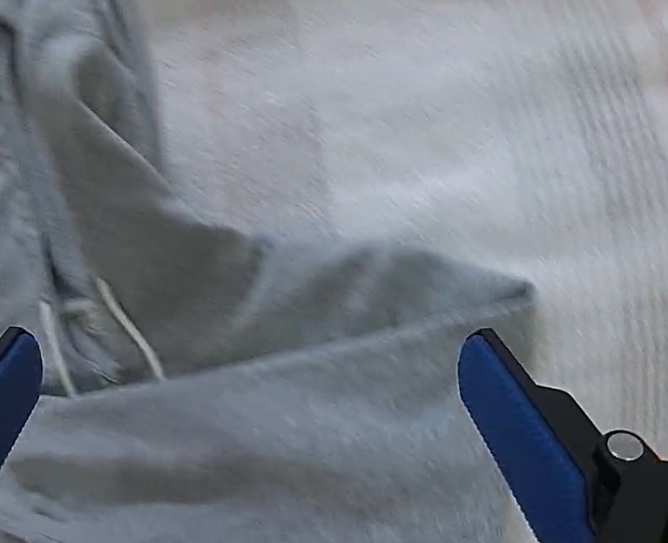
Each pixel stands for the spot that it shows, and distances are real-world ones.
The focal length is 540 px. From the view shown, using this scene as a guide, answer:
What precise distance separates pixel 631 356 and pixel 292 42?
0.322 meters

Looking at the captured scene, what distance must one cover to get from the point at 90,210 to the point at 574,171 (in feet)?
1.065

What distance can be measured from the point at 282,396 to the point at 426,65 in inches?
9.39

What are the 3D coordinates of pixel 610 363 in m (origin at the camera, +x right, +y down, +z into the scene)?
(0.185, 0.066, 0.323)

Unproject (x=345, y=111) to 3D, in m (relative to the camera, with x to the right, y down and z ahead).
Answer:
(0.009, -0.106, 0.350)

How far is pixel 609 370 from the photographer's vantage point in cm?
32.4

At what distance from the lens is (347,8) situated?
348 millimetres

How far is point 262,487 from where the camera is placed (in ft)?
1.158

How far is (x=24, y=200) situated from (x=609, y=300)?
433 millimetres

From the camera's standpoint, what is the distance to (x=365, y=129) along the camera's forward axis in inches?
13.71

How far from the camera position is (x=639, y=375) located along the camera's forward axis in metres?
0.320

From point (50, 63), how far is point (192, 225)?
141 millimetres

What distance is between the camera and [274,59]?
1.172 ft

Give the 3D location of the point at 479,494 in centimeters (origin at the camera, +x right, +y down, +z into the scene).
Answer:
(10.0, 15.0, 33.0)

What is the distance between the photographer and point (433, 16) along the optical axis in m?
0.338

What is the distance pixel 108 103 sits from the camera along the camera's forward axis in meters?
0.322

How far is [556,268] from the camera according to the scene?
1.074 feet

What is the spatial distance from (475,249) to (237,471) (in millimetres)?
218
